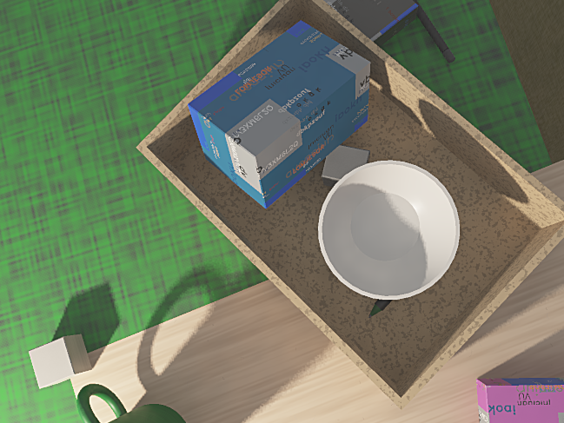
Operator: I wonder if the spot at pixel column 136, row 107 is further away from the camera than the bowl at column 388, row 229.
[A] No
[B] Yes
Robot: [B]
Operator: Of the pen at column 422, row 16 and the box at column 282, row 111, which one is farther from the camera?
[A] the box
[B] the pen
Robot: [B]
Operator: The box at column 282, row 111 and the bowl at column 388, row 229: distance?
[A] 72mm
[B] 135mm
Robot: [B]
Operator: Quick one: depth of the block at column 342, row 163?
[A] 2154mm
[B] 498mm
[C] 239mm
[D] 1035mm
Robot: [B]
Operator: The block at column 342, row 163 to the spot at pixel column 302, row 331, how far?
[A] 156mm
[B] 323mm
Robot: [A]
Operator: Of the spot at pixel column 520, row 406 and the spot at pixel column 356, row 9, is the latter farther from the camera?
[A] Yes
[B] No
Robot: [A]
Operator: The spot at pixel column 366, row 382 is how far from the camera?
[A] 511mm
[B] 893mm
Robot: [A]
